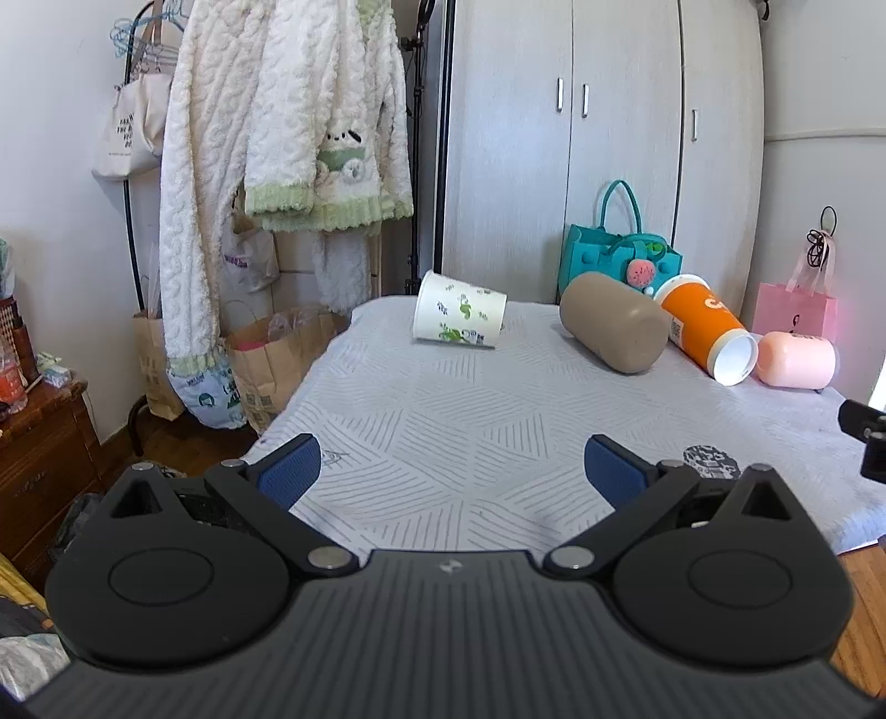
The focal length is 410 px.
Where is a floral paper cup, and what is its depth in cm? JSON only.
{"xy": [459, 313], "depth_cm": 37.1}
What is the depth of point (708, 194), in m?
0.99
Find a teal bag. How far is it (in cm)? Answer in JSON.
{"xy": [588, 248], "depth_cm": 88.2}
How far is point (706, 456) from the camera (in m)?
0.24
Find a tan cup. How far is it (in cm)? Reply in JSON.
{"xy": [619, 323], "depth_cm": 33.6}
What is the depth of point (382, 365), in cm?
34.5
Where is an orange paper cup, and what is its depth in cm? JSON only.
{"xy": [706, 331], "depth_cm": 35.5}
